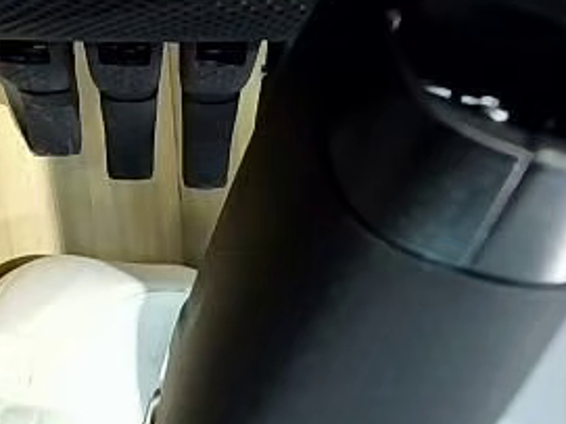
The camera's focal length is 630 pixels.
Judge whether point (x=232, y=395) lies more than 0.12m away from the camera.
no
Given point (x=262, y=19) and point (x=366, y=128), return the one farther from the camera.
That's point (x=262, y=19).
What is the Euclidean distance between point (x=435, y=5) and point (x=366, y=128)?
About 0.011m.
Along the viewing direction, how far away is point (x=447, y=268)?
It's 0.051m away.
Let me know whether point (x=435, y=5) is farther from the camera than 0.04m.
yes
